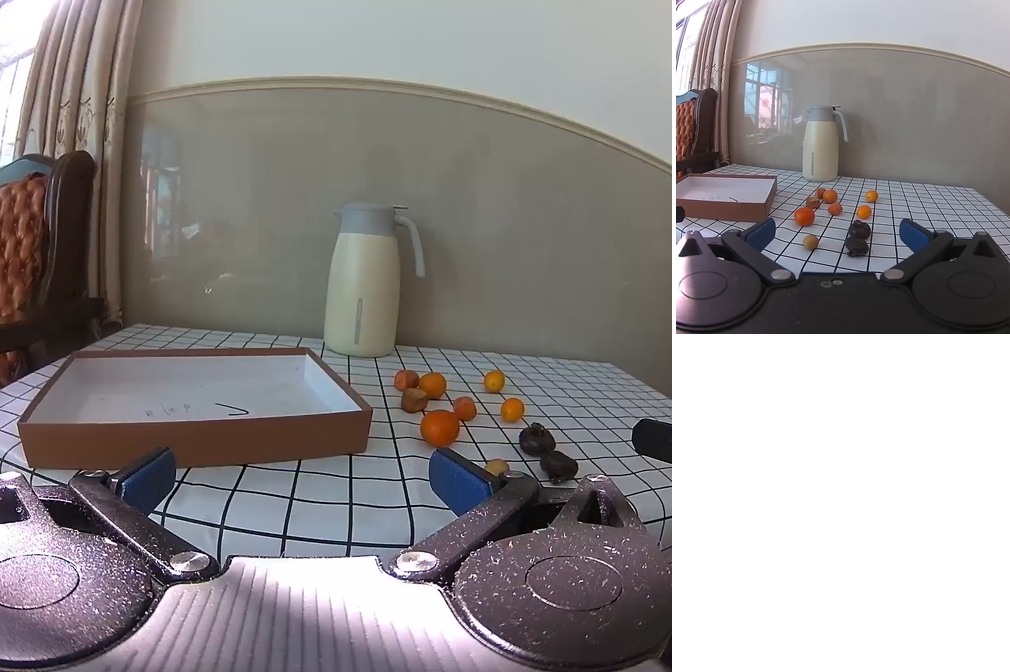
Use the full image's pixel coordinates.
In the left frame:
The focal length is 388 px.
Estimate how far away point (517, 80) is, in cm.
61.6
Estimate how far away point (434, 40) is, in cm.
61.8
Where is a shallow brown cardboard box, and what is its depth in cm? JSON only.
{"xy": [195, 445], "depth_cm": 31.9}
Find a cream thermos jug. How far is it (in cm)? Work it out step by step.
Location: (362, 282)
Opposite edges: (366, 357), (385, 204)
Size in the image = √((385 - 366)² + (357 - 204)²) = 154 px
Actual size ≈ 27.0 cm
Distance = focal length · actual size / size in the image = 388 · 27.0 / 154 = 68.0 cm
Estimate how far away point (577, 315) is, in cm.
73.6
